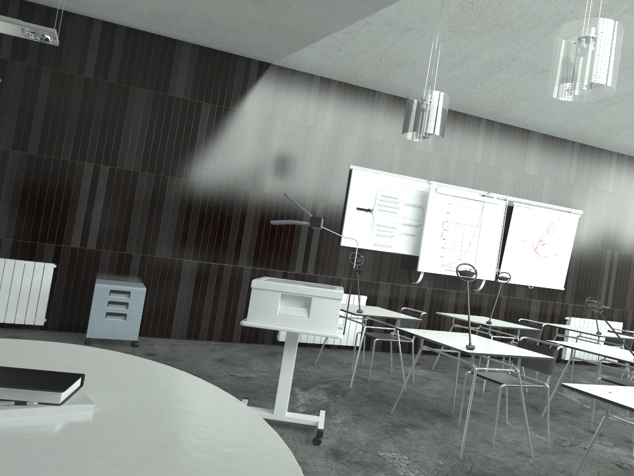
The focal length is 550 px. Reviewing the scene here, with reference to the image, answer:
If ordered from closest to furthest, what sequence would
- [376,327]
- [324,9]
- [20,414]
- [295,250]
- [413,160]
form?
[20,414], [324,9], [376,327], [295,250], [413,160]

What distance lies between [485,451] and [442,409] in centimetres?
91

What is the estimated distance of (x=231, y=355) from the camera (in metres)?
5.58

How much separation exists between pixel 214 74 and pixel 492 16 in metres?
3.03

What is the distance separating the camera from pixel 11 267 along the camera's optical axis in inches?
212

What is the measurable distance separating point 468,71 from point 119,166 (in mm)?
4120

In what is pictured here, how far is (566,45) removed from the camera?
3.12 metres

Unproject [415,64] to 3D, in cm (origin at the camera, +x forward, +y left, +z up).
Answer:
(639, -114, 201)

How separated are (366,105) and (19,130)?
3889 mm

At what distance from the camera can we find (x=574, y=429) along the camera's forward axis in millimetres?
4420

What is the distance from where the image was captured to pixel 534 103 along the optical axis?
710 cm

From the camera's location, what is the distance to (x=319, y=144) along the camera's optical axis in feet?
21.7

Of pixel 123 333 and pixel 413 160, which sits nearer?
pixel 123 333

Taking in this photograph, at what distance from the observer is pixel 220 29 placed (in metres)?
5.21

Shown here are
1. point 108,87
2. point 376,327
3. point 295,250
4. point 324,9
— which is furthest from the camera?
point 295,250

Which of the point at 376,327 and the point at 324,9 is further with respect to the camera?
the point at 376,327

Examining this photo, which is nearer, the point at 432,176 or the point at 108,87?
the point at 108,87

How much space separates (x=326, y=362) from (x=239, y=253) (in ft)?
5.15

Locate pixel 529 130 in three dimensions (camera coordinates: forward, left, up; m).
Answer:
(7.77, -3.01, 1.52)

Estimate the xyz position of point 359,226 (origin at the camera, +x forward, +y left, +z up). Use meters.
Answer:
(6.77, -0.52, 0.14)

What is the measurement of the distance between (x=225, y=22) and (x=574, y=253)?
600 cm

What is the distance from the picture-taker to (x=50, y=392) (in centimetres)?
110

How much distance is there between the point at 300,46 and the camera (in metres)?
5.30
